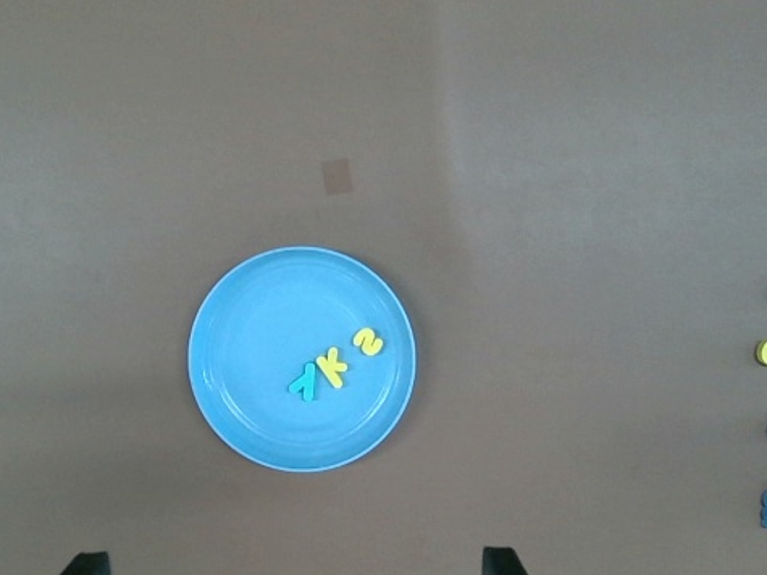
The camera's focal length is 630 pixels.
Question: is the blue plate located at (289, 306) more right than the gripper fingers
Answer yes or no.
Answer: no

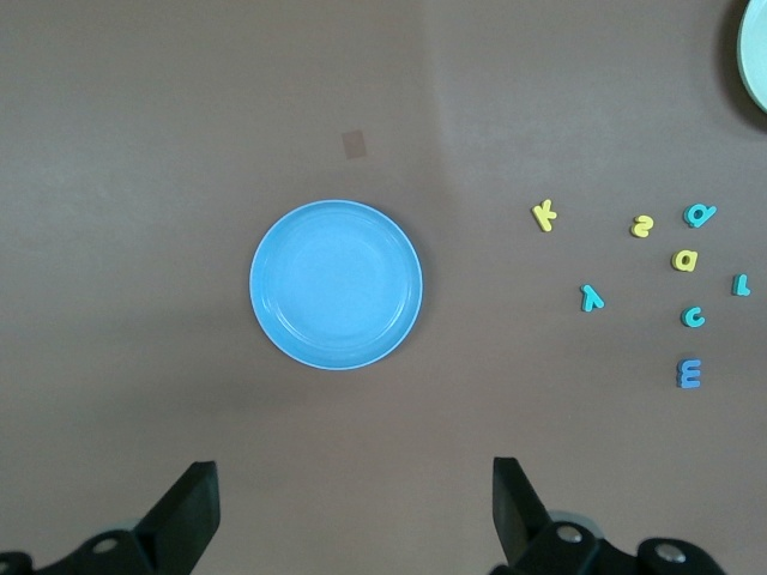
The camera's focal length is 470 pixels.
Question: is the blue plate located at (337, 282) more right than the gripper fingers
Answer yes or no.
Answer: no

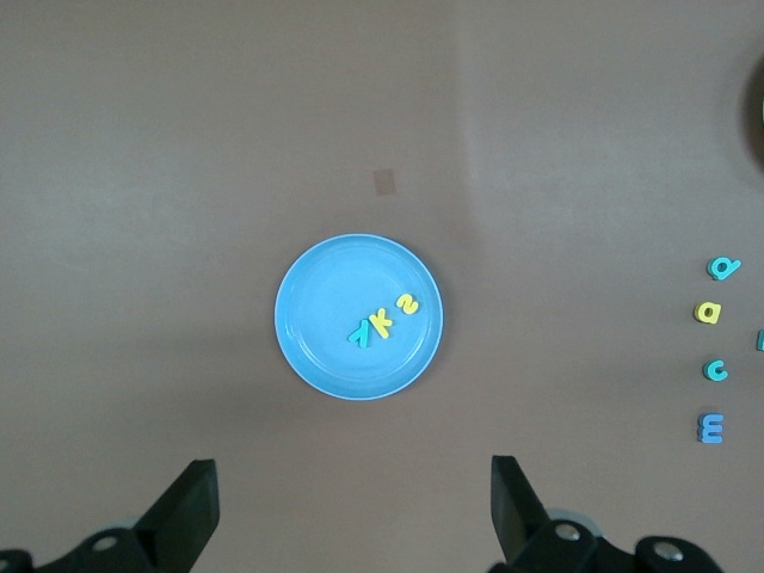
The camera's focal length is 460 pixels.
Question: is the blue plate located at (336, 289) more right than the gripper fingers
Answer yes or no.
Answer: no

